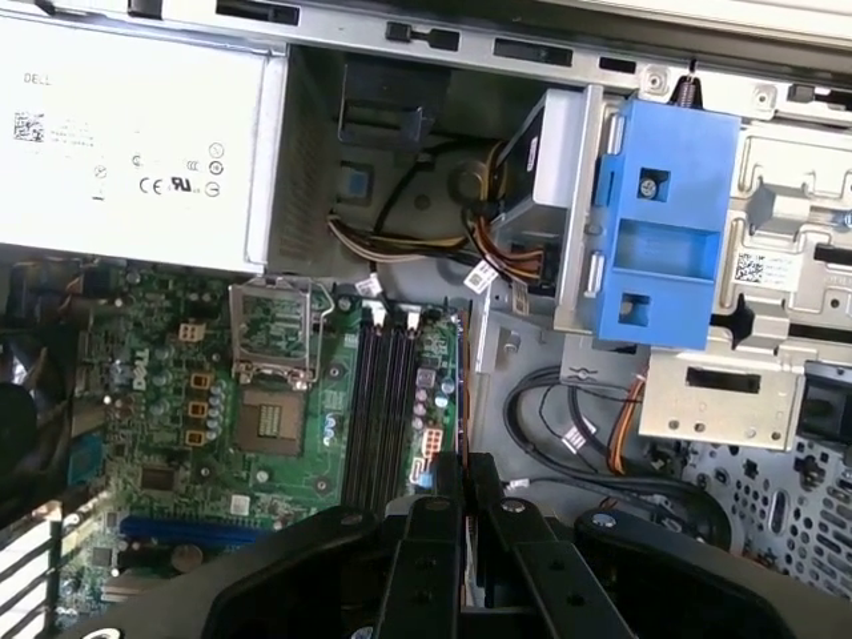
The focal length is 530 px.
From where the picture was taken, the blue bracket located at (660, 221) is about 7 inches away.
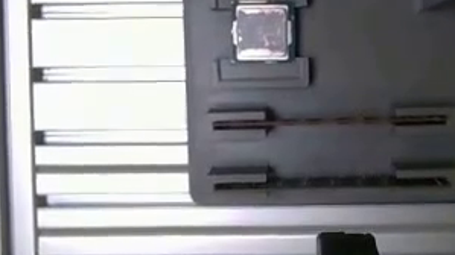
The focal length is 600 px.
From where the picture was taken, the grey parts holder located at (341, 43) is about 14 inches away.
